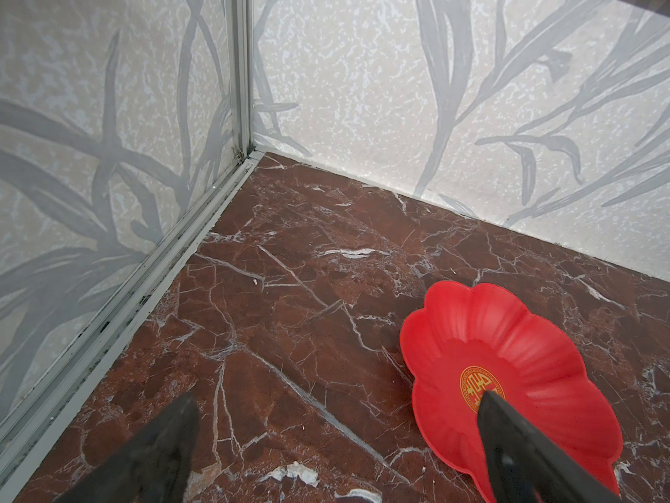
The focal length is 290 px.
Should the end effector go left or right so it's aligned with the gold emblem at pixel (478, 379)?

right

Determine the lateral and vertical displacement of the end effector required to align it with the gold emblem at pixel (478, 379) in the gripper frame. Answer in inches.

7.3 inches to the right and 9.0 inches down

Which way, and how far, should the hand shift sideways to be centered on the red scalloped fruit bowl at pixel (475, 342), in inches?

7.8 inches to the right

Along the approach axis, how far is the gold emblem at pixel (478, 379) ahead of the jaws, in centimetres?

19.8 centimetres

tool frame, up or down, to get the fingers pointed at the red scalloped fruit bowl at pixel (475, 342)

down

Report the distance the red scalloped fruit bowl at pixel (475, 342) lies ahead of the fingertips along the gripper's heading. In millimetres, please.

244 millimetres

